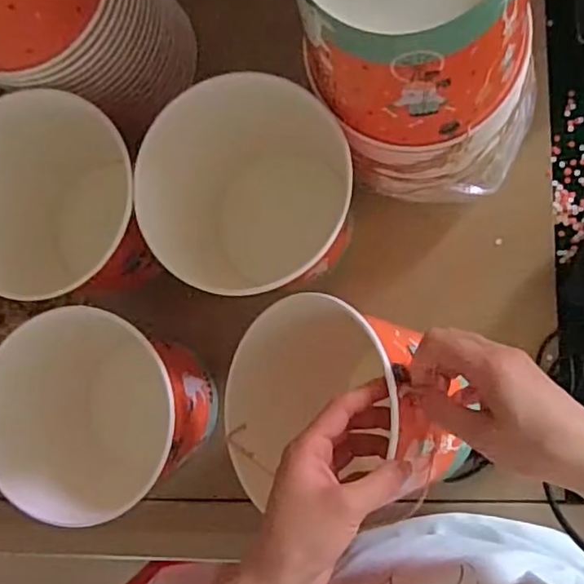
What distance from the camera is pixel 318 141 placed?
0.520 meters

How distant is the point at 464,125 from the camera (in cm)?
43.2

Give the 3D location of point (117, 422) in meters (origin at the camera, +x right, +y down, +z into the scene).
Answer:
(-0.172, 0.135, 0.633)

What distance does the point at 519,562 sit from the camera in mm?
391

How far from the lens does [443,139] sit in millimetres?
447

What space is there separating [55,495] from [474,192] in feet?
1.405

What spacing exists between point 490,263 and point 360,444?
232mm

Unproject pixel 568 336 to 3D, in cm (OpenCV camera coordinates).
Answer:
(23.9, 3.9, 50.7)

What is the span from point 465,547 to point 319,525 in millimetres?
159

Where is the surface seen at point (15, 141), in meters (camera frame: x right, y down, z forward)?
(-0.241, -0.130, 0.591)

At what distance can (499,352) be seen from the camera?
1.138 feet

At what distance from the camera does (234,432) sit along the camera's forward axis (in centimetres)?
47.2

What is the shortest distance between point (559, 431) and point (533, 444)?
18mm

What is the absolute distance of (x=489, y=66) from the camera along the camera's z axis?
38.9 centimetres

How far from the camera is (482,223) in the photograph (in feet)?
1.813

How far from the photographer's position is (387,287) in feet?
1.847

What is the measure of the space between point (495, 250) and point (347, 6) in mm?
279
